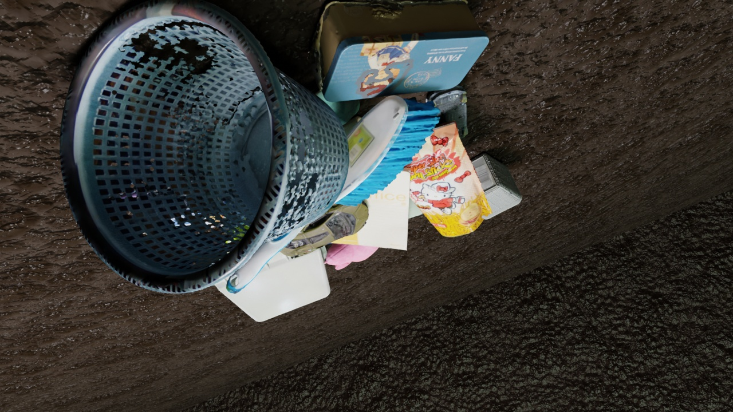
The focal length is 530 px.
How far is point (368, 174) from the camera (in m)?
0.578
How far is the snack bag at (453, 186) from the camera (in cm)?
78.8
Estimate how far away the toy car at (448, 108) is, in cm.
73.2
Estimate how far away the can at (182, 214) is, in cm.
70.4
